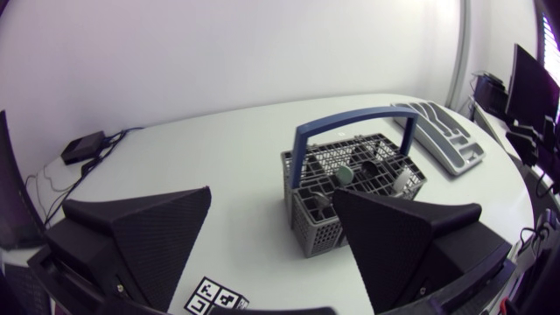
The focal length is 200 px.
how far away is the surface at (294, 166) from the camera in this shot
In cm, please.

About 24.4 cm

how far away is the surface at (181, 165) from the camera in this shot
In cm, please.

About 49.6 cm

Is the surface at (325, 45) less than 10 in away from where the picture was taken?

No

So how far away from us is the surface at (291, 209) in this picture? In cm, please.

About 29.3 cm

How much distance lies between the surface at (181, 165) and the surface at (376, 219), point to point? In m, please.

About 0.518 m

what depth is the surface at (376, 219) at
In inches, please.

About 2.6 in

